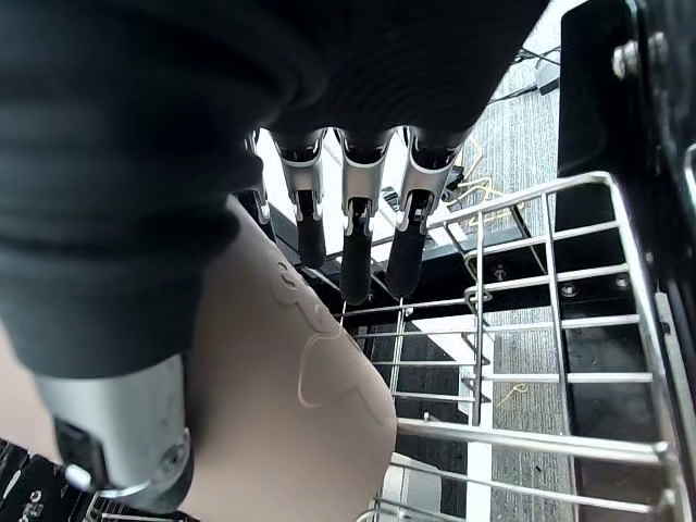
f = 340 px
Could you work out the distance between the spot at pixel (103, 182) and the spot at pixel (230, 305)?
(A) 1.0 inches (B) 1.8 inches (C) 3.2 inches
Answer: (B) 1.8 inches
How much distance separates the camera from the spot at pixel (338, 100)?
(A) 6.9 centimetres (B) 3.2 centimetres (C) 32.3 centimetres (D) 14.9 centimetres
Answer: (A) 6.9 centimetres
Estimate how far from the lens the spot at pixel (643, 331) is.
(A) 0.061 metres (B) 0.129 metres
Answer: (B) 0.129 metres
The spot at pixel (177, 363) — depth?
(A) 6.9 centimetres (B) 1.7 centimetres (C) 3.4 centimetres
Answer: (A) 6.9 centimetres
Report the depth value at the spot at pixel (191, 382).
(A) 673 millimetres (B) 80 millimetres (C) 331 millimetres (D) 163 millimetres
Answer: (B) 80 millimetres
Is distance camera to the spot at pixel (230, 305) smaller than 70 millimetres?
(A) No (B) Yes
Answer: (A) No
